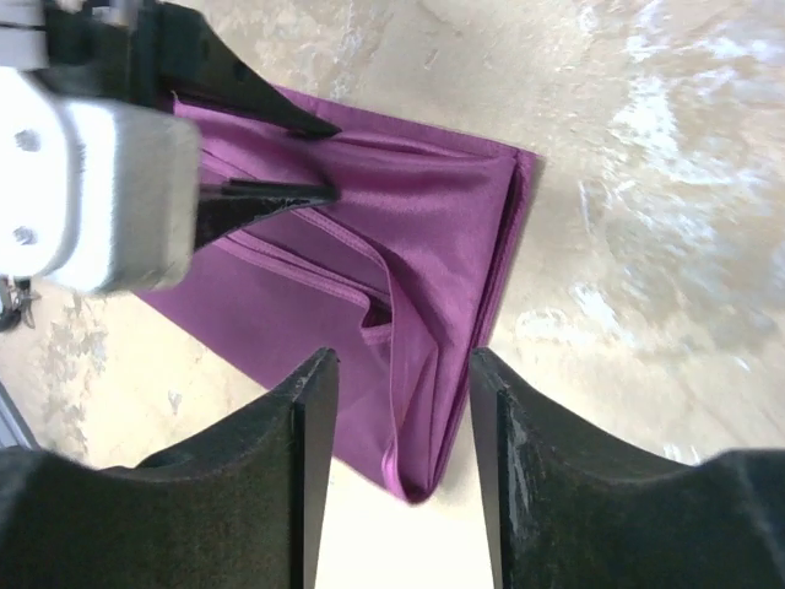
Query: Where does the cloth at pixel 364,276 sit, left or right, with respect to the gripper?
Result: left
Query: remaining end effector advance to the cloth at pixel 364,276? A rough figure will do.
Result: 10 centimetres
